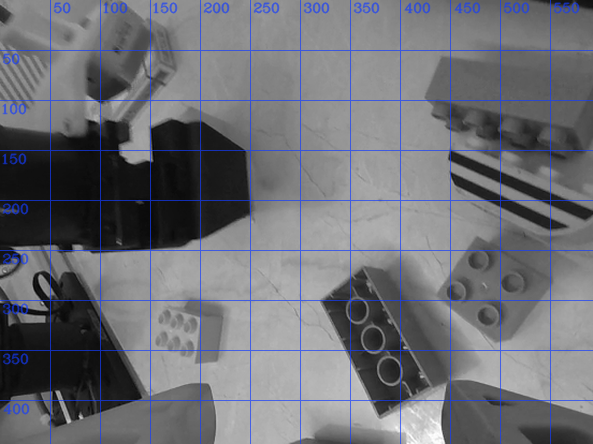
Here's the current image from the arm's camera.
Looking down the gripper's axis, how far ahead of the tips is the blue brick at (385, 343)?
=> Projected onto the approach axis, the distance from the fingertips to the blue brick at (385, 343) comes to 86 mm.
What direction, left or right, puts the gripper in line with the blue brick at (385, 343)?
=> Relative to the gripper, the blue brick at (385, 343) is on the right.
